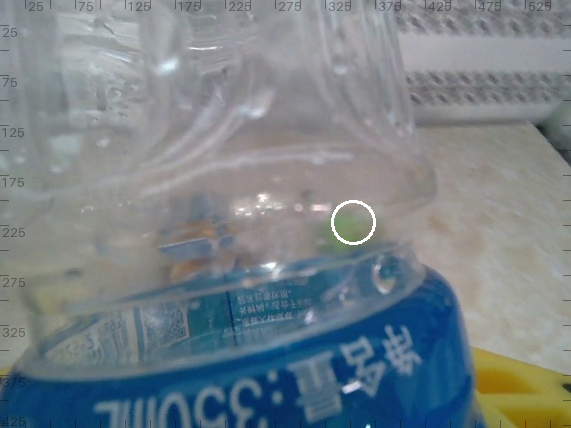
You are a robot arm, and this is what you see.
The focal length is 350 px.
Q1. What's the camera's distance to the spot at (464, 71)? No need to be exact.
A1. 61 cm

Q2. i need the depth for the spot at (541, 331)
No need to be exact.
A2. 45 cm

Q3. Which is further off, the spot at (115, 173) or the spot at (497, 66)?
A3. The spot at (497, 66)

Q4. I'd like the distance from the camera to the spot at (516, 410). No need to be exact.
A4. 6 cm

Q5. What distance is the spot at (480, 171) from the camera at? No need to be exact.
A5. 62 cm

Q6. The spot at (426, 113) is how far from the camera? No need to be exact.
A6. 67 cm

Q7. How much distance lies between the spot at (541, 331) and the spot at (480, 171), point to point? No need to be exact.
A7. 29 cm

